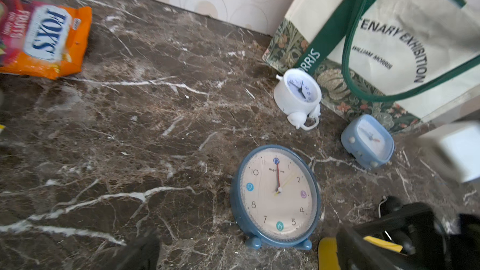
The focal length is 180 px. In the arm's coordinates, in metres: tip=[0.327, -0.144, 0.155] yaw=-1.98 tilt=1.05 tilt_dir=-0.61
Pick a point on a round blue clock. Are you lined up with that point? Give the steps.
Round blue clock: at (275, 203)
Spot straight below the gripper: (205, 246)
Gap right in the picture ≈ 0.081 m
Gap up in the picture ≈ 0.046 m
Picture right, in the arm's axes = (cos(yaw), sin(yaw)) = (cos(-1.98), sin(-1.98)) = (-0.398, -0.917)
Picture up, in the arm's axes = (-sin(yaw), cos(yaw)) = (0.917, -0.398)
Move = gap right × picture right + gap up × picture up = 0.081 × (-0.398, -0.917) + 0.046 × (0.917, -0.398) = (0.010, -0.093) m
Target = tip + move = (0.327, -0.144) + (0.010, -0.093) = (0.337, -0.237) m
Length of the move = √(0.010² + (-0.093)²) = 0.094 m
Lined up (within 0.02 m)? 0.094 ≥ 0.02, so no
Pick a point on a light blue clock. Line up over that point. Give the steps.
Light blue clock: at (367, 139)
Spot straight below the gripper: (205, 246)
Gap right in the picture ≈ 0.291 m
Gap up in the picture ≈ 0.174 m
Picture right, in the arm's axes = (cos(yaw), sin(yaw)) = (cos(-1.98), sin(-1.98)) = (-0.398, -0.917)
Picture up, in the arm's axes = (-sin(yaw), cos(yaw)) = (0.917, -0.398)
Move = gap right × picture right + gap up × picture up = 0.291 × (-0.398, -0.917) + 0.174 × (0.917, -0.398) = (0.044, -0.336) m
Target = tip + move = (0.327, -0.144) + (0.044, -0.336) = (0.371, -0.480) m
Length of the move = √(0.044² + (-0.336)²) = 0.339 m
Lined up to begin with (within 0.02 m)? 0.339 ≥ 0.02, so no
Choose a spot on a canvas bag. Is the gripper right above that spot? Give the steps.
Canvas bag: at (422, 36)
Spot straight below the gripper: (205, 246)
Gap right in the picture ≈ 0.246 m
Gap up in the picture ≈ 0.237 m
Picture right, in the arm's axes = (cos(yaw), sin(yaw)) = (cos(-1.98), sin(-1.98)) = (-0.398, -0.917)
Picture up, in the arm's axes = (-sin(yaw), cos(yaw)) = (0.917, -0.398)
Move = gap right × picture right + gap up × picture up = 0.246 × (-0.398, -0.917) + 0.237 × (0.917, -0.398) = (0.119, -0.320) m
Target = tip + move = (0.327, -0.144) + (0.119, -0.320) = (0.446, -0.464) m
Length of the move = √(0.119² + (-0.320)²) = 0.341 m
Lined up (within 0.02 m)? 0.341 ≥ 0.02, so no
